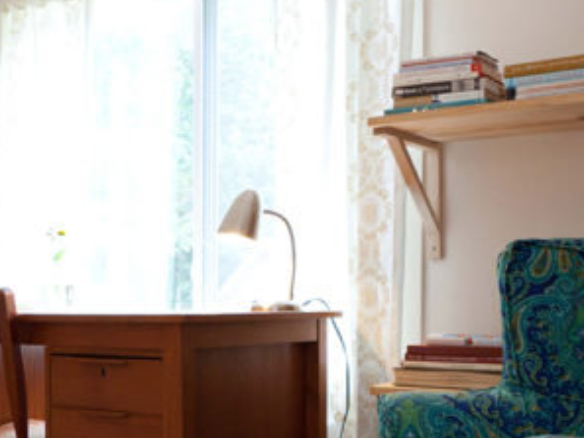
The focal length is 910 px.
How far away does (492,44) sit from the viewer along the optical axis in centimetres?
239

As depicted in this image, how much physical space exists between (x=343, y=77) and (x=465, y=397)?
1.15 meters

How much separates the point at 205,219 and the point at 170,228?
0.17 m

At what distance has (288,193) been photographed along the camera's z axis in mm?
2595

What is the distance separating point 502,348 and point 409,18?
1004 mm

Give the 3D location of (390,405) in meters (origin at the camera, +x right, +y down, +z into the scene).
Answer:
(0.18, 0.35, 1.67)

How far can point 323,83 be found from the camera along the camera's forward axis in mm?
2579

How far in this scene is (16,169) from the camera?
3.22 m

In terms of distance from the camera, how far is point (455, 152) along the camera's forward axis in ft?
7.92

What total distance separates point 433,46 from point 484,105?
1.81 feet

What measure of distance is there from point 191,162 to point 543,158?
1215 millimetres

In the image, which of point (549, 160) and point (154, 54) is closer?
point (549, 160)

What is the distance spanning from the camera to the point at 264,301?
8.73ft

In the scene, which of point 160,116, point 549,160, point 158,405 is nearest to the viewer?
point 158,405

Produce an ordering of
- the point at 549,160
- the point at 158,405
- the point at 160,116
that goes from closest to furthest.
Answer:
the point at 158,405 → the point at 549,160 → the point at 160,116

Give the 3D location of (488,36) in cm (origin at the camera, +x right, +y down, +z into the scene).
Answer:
(50, -46, 239)

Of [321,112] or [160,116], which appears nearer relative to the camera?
[321,112]

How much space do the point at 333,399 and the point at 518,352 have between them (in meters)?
0.90

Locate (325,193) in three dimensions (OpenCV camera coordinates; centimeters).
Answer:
(9, -7, 254)

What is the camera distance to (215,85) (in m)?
3.03

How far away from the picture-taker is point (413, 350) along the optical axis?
2.10 m

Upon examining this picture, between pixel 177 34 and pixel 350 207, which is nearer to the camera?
pixel 350 207

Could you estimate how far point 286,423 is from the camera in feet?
7.51
